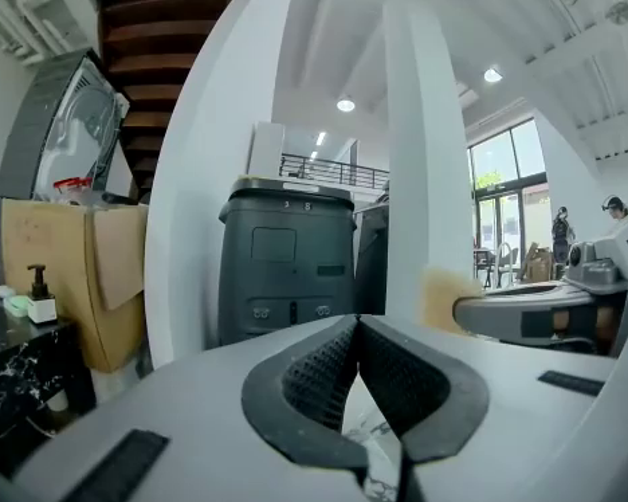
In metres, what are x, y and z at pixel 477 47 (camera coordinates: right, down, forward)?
(2.753, -3.562, 1.720)

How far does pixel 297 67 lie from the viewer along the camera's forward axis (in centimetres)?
294.0

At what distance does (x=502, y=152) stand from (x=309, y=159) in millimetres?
5322

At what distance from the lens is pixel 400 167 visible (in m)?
0.693

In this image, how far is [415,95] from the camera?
55.8 cm

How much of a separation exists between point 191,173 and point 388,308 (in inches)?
37.24

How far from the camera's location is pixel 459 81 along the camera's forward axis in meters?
2.529

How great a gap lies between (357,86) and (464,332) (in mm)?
4652

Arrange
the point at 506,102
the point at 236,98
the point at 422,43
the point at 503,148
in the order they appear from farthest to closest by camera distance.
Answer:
the point at 503,148 > the point at 506,102 > the point at 236,98 > the point at 422,43

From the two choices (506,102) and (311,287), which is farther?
(506,102)

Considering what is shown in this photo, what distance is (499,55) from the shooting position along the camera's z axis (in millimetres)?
1642

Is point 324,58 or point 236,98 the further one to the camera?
point 324,58

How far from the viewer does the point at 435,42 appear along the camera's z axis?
525 millimetres

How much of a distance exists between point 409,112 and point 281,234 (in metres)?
0.697

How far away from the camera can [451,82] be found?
21.32 inches

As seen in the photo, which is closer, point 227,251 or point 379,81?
point 227,251

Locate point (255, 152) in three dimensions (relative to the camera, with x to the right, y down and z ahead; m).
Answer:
(-0.601, -0.944, 1.841)

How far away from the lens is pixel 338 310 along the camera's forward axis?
85.1 cm

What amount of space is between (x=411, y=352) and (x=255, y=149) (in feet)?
7.017

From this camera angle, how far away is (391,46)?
69.1 cm

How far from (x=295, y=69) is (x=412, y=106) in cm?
382.5

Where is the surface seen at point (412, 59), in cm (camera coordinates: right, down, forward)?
(37.7, -78.3, 53.9)

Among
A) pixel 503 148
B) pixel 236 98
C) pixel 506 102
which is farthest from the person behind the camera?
pixel 503 148
